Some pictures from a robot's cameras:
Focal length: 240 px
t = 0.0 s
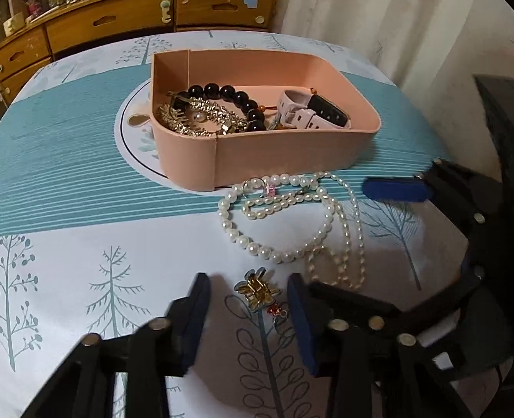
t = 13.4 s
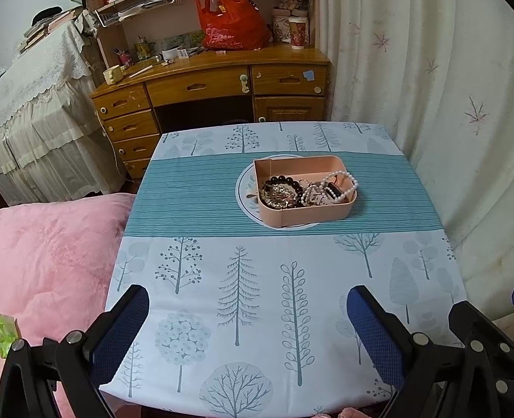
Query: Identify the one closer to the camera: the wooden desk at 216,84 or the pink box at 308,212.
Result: the pink box
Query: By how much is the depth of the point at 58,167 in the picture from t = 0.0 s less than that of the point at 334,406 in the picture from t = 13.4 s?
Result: 7.6 cm
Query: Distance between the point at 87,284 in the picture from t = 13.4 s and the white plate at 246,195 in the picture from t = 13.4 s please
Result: ~49.8 cm
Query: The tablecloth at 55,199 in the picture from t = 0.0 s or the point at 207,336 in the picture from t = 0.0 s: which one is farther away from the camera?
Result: the tablecloth at 55,199 in the picture from t = 0.0 s
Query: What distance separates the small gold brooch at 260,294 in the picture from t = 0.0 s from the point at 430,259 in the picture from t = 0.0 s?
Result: ~16.1 cm
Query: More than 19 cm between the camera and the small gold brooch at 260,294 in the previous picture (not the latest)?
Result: no
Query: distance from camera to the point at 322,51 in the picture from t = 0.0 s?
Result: ~34.3 cm
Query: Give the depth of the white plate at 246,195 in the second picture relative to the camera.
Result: ~46.6 cm
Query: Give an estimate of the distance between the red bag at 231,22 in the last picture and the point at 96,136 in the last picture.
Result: ~96.4 cm
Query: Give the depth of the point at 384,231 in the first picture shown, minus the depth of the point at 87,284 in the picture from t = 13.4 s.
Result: -32.7 cm
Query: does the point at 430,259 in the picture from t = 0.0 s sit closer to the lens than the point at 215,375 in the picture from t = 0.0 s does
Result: no
